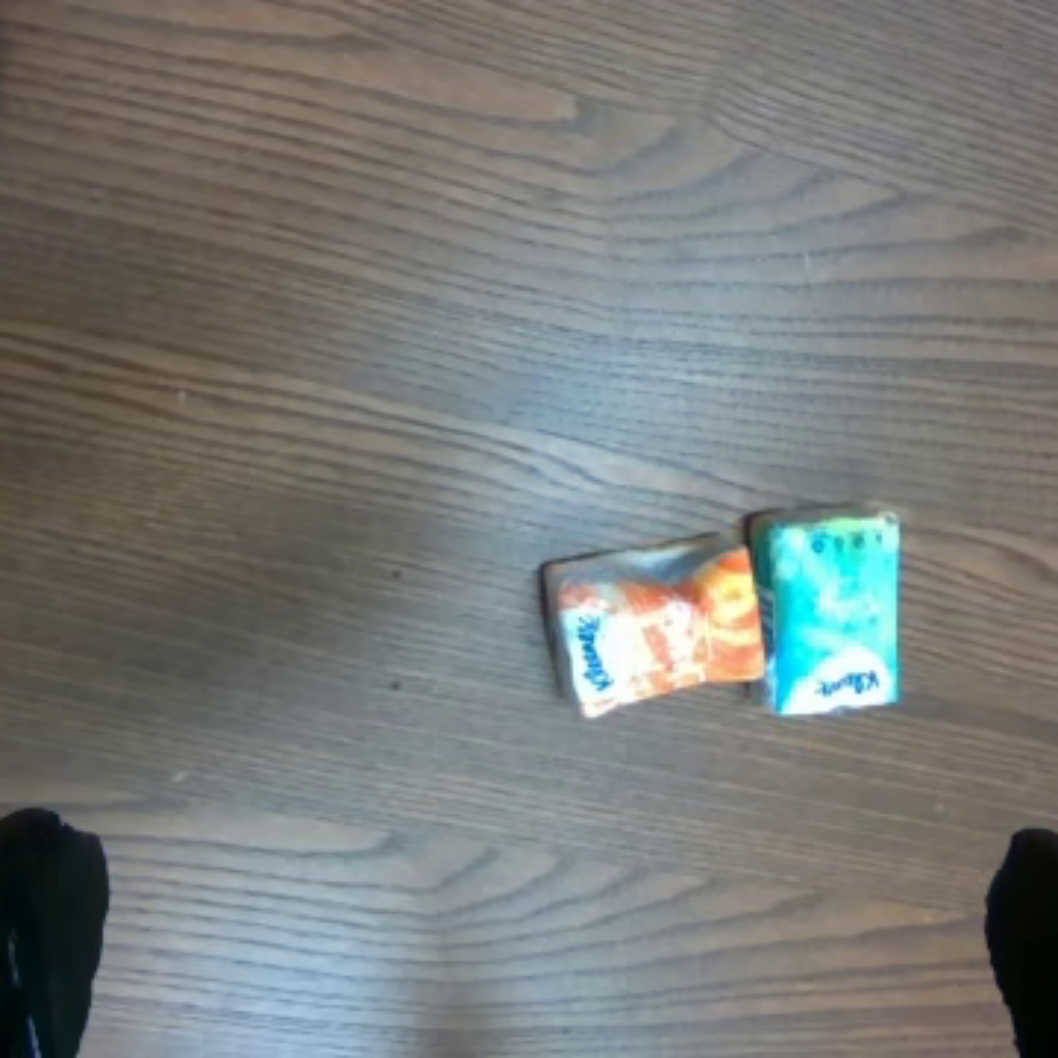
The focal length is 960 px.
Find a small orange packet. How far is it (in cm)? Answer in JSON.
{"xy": [653, 606], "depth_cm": 34.1}
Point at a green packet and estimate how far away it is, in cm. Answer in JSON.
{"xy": [830, 545], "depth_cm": 34.9}
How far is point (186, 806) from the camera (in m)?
0.36
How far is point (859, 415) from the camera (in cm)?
37.6
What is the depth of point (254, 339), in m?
0.34
